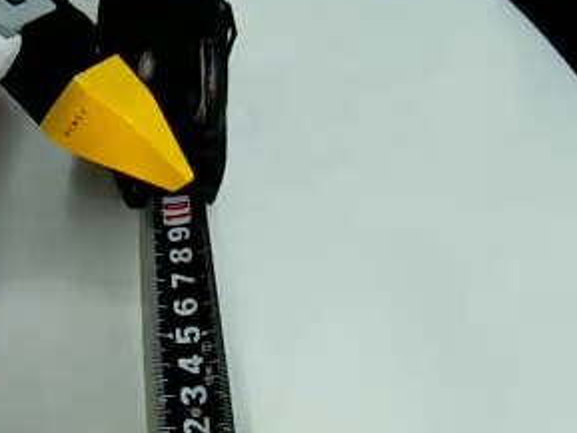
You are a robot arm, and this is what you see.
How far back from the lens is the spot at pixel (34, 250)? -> About 154 mm
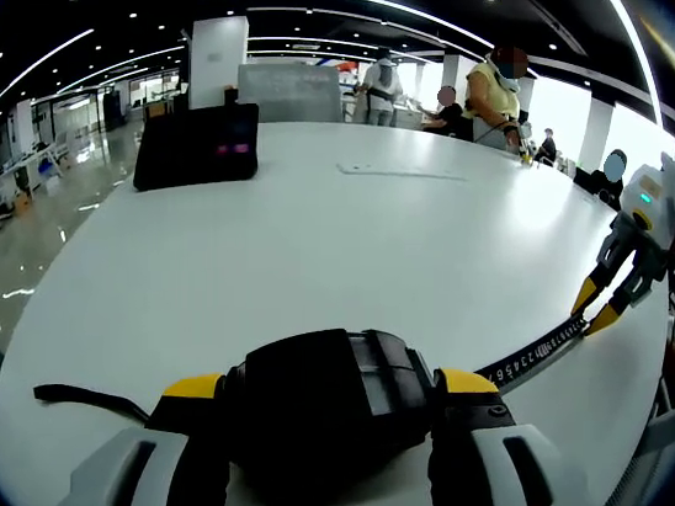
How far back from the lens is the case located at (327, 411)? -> About 63 mm
